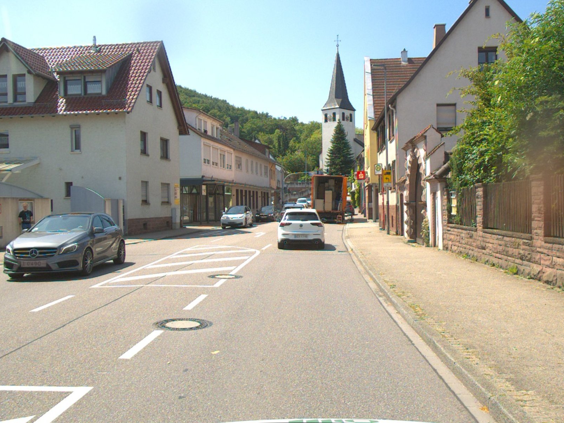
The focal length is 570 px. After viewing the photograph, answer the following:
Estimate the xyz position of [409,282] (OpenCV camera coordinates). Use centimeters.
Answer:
(244, 130, 1082)

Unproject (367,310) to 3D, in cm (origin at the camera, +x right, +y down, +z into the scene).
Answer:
(130, 143, 859)

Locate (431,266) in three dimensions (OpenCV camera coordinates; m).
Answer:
(3.55, 1.25, 13.42)

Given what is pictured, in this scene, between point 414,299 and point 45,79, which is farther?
point 45,79

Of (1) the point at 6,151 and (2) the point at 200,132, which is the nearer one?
(1) the point at 6,151

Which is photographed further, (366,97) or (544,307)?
(366,97)

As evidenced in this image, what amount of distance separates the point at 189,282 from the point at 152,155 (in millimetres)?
26311

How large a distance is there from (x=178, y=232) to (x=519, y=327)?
31656 millimetres

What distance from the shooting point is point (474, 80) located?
1564cm

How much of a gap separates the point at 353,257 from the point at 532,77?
26.7 ft

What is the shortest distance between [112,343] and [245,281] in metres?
5.52

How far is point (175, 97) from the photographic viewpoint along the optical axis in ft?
131

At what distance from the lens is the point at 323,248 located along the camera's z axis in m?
20.8

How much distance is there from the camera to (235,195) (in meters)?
58.2

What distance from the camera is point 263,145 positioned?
77267mm

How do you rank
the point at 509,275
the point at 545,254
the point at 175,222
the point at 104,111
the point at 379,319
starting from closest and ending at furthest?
the point at 379,319 → the point at 545,254 → the point at 509,275 → the point at 104,111 → the point at 175,222

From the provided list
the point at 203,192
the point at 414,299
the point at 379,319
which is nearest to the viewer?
the point at 379,319

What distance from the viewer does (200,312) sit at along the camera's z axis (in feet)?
27.7

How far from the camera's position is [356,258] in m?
17.3

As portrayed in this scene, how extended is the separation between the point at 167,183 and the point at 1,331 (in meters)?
32.6

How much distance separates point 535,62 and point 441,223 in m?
7.77

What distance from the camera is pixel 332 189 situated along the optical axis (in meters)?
52.7

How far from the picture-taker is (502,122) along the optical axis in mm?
12414
